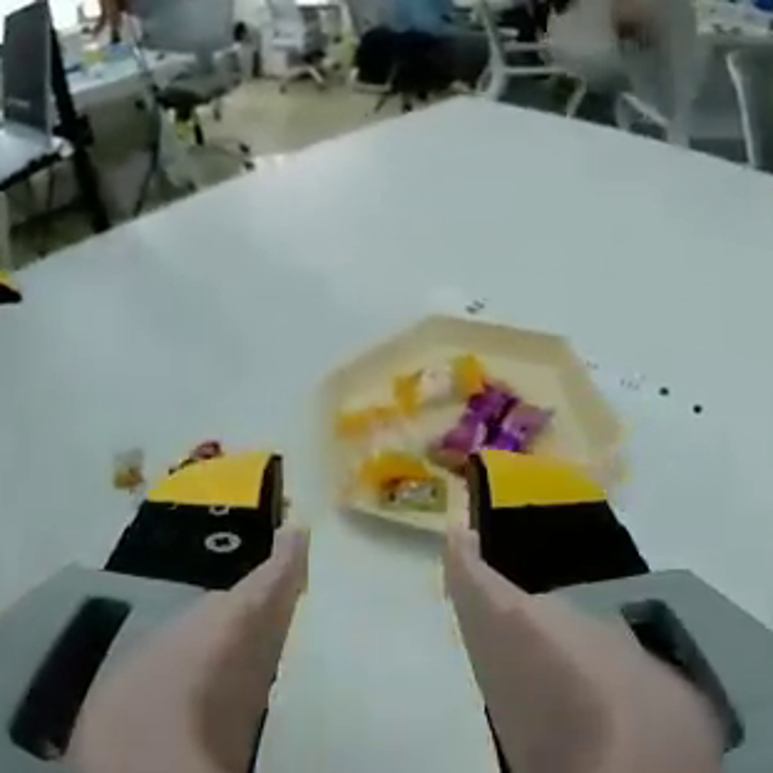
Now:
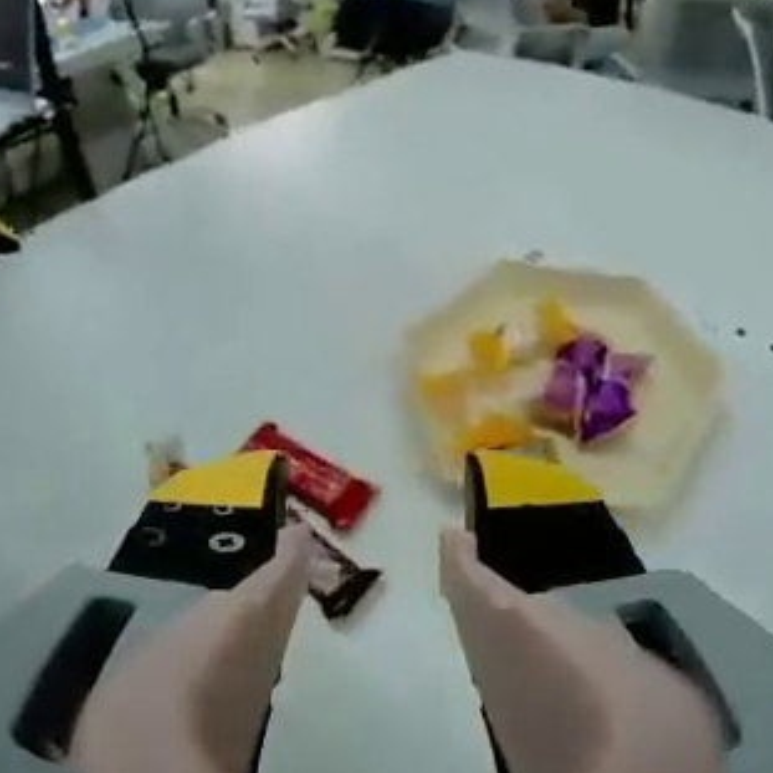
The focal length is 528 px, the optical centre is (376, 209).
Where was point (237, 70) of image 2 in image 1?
[264, 99]
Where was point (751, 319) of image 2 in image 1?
[679, 377]
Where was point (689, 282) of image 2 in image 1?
[623, 339]
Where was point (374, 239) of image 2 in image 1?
[333, 286]
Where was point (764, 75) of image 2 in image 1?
[752, 123]
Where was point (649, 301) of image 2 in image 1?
[565, 360]
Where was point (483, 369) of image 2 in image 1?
[399, 410]
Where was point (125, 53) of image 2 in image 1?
[149, 85]
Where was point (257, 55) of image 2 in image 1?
[284, 85]
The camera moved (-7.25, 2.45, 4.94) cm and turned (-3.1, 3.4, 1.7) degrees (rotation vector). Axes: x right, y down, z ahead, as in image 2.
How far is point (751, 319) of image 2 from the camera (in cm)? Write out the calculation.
Same point in image 1: (679, 377)
Lens distortion: too large to triangulate
Estimated depth ≈ 34.8 cm
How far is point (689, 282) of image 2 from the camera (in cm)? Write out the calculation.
Same point in image 1: (623, 339)
Lens distortion: too large to triangulate
Estimated depth ≈ 40.0 cm
